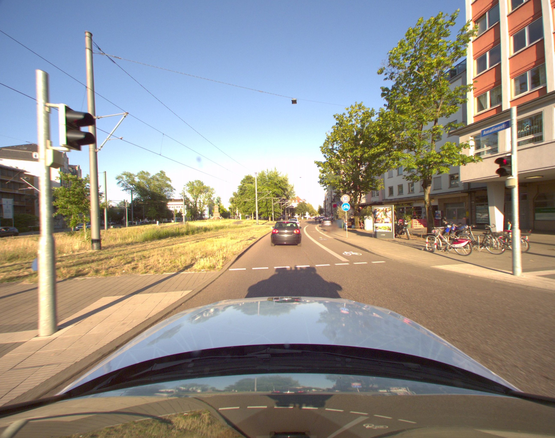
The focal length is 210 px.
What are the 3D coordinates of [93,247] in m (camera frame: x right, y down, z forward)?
(-10.40, 1.63, 11.48)

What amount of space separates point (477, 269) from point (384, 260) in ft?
8.28

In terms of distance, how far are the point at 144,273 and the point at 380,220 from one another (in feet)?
46.8

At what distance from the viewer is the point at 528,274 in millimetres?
5560

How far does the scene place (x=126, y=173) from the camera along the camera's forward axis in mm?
71283

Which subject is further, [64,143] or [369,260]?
[369,260]

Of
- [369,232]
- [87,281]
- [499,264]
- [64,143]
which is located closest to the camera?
[64,143]

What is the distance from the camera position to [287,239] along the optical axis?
1086cm

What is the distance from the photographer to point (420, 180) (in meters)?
13.8

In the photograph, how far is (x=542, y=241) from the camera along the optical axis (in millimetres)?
11603

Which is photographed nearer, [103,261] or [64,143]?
[64,143]

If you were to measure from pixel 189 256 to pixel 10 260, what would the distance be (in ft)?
23.8

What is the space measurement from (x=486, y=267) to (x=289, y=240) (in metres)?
7.50

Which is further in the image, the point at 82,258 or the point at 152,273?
the point at 82,258

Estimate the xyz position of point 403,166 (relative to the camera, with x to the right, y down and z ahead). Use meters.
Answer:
(7.34, -3.02, 12.48)

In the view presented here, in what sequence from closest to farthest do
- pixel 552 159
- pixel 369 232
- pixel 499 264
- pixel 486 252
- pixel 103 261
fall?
1. pixel 499 264
2. pixel 103 261
3. pixel 486 252
4. pixel 552 159
5. pixel 369 232

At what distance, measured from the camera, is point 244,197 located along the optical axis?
71920 mm

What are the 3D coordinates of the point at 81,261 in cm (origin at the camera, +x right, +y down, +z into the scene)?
(-790, 169, 822)

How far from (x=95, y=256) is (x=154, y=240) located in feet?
21.7

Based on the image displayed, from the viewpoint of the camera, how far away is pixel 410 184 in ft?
106

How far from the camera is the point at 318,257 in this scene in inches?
326

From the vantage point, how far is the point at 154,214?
71857 mm

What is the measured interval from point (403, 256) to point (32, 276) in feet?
40.4
